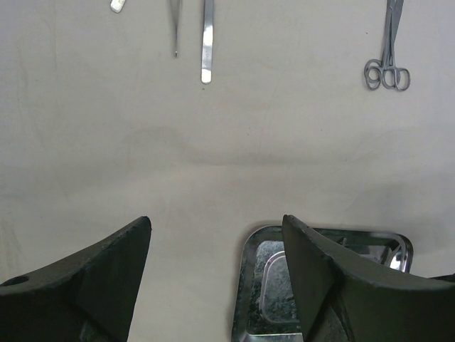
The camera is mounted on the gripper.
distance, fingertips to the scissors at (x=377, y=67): 0.312 m.
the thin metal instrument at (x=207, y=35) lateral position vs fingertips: Left: 0.016 m.
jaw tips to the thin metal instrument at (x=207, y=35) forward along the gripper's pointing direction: 0.218 m.
